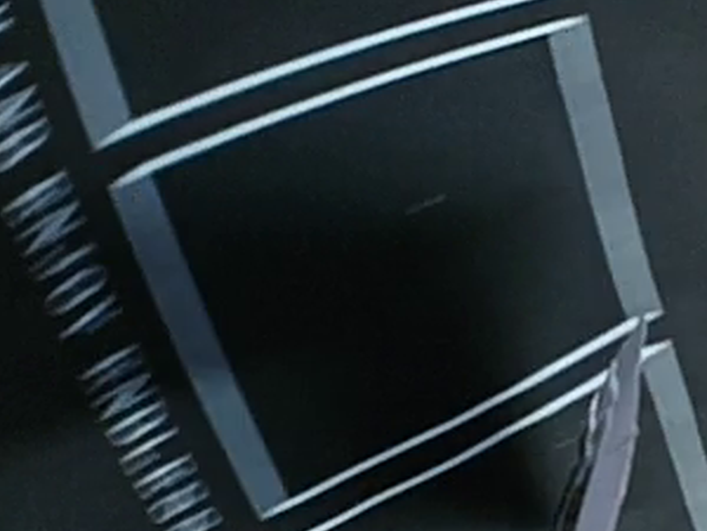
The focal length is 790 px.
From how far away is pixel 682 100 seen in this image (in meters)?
0.167

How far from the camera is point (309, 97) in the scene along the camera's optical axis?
0.144 meters

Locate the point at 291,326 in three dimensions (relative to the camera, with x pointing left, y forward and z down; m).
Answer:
(0.012, 0.149, 0.011)

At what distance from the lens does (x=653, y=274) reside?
6.74 inches

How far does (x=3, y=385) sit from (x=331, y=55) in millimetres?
84

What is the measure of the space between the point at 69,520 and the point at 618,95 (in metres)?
0.142

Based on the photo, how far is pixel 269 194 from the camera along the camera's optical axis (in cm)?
14.4

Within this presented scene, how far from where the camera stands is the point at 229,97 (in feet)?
0.459

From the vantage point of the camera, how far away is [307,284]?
0.488 feet

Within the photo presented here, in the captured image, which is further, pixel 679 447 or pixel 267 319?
pixel 679 447

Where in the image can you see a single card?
(578, 506)

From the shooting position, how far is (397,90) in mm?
149

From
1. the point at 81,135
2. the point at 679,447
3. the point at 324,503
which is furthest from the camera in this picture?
the point at 679,447

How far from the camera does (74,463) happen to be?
0.139 metres

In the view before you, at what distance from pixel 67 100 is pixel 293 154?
42 mm

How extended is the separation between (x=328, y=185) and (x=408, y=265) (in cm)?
2.2

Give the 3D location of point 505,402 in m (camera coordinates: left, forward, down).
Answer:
(-0.032, 0.163, 0.029)

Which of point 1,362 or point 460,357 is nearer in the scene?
point 1,362
